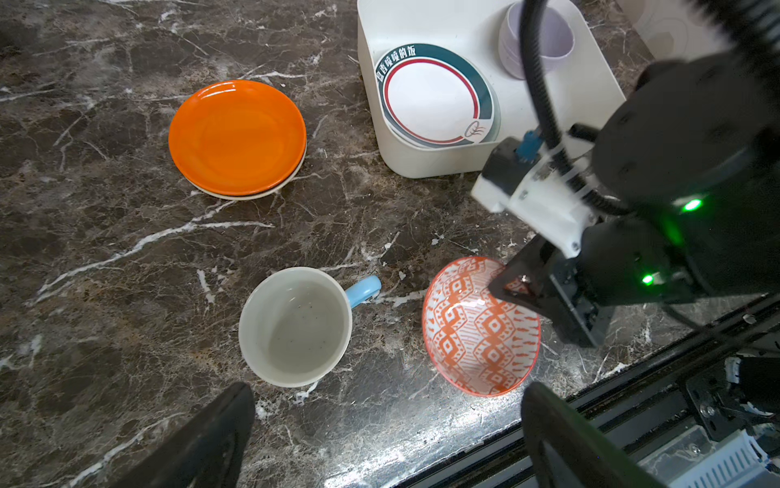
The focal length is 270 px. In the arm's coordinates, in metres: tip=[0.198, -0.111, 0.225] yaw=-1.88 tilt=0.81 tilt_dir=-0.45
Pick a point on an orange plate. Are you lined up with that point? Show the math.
Orange plate: pixel (237, 138)
Spot straight below the gripper: (352, 364)
Gap right in the picture ≈ -0.153 m
Gap up in the picture ≈ 0.246 m
Picture right, in the arm's axes = (cos(yaw), sin(yaw)) = (cos(-1.88), sin(-1.88)) = (-0.304, -0.953)
Picture up, in the arm's axes = (-sin(yaw), cos(yaw)) = (0.953, -0.304)
Move = gap right × picture right + gap up × picture up = -0.153 × (-0.304, -0.953) + 0.246 × (0.953, -0.304) = (0.281, 0.071) m
Target = tip + move = (0.198, -0.111) + (0.281, 0.071) = (0.479, -0.040) m
Distance to move = √(0.281² + 0.071²) = 0.290 m
Lined up (within 0.02 m)? 0.290 ≥ 0.02, so no
